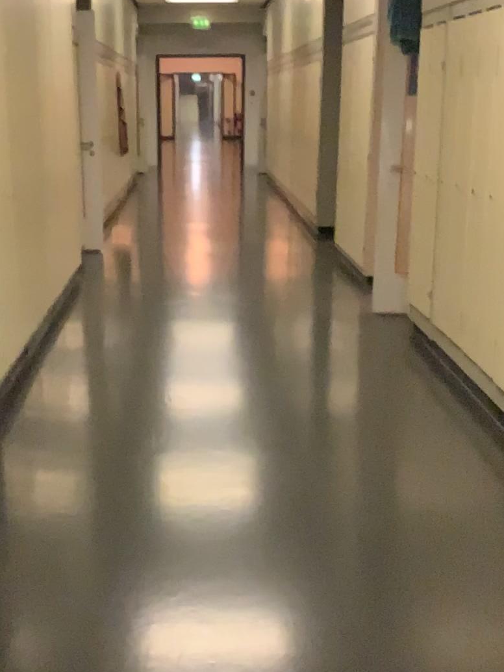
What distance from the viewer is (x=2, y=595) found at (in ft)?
9.83

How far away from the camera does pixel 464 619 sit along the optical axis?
114 inches

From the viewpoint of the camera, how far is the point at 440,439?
4461mm

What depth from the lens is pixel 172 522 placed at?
140 inches

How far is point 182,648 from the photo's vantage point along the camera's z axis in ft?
8.93

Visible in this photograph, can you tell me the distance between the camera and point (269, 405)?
490cm

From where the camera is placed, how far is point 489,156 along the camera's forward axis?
188 inches

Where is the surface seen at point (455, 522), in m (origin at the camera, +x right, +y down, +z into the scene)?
(0.70, 0.64, 3.59)

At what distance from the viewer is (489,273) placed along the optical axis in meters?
4.78

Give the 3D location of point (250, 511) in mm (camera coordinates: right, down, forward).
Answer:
(-4, 624, 3653)

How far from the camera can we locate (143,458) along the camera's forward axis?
4.16 m
